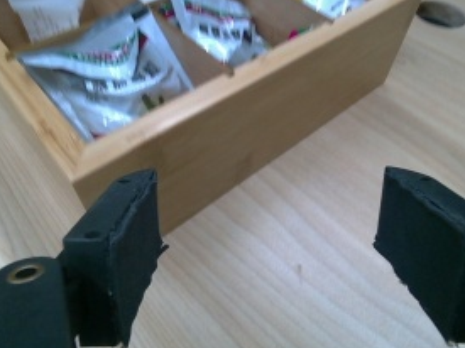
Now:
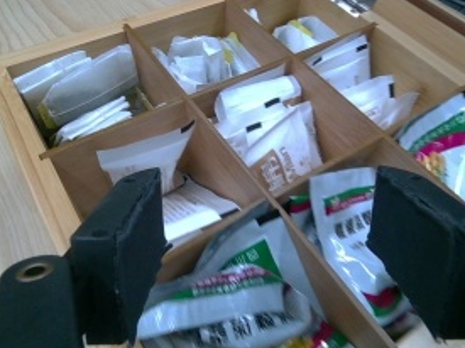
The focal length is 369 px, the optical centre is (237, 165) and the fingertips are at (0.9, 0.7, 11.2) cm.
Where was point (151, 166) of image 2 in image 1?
[56, 10]
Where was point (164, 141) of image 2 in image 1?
out of view
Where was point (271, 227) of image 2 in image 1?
[144, 23]
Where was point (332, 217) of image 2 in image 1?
[195, 16]
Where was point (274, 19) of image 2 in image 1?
out of view
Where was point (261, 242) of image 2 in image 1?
[135, 31]
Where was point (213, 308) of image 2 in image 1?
[95, 70]
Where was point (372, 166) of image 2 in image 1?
[241, 1]
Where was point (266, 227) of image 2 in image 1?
[140, 23]
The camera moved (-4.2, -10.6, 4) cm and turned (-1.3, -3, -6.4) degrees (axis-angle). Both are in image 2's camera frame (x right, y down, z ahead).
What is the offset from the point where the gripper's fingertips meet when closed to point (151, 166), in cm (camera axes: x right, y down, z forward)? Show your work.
Same point in image 1: (56, 10)
Lens distortion: small
With the camera's turn undone = (56, 10) rotated by (1.3, 3, 6.4) degrees = (96, -14)
Shift in y = -14 - 166 = -180 px
Pixels from centre = -14 - 165 = -179 px
Depth = (focal length * move down - pixels from centre * move ahead) / shift = (369 * (-10.6) - (-179) * 4) / (-180) = (-3911.4 - (-716)) / (-180) = -3195.4 / (-180) = 17.8 cm
Right of the camera = (x - centre x) * depth / focal length = (151 - 237) * 17.8 / 369 = -4.1 cm
Down from the camera = (y - centre y) * depth / focal length = (166 - 165) * 17.8 / 369 = 0.0 cm
Offset = (right, down, depth) - fingertips = (-4.1, 0.0, 17.8) - (0.9, 0.7, 11.2) = (-5.0, -0.7, 6.6) cm
Would the fingertips close on that exact spot? no
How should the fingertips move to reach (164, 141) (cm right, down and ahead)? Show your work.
Same point in image 1: out of view, so can't triangulate
Depth by eye ~ 17.6 cm
Right of the camera = (x - centre x) * depth / focal length = (164 - 237) * 17.6 / 369 = -3.5 cm
Down from the camera = (y - centre y) * depth / focal length = (141 - 165) * 17.6 / 369 = -1.1 cm
Offset = (right, down, depth) - fingertips = (-3.5, -1.1, 17.6) - (0.9, 0.7, 11.2) = (-4.4, -1.8, 6.4) cm
Would the fingertips close on that exact spot? no
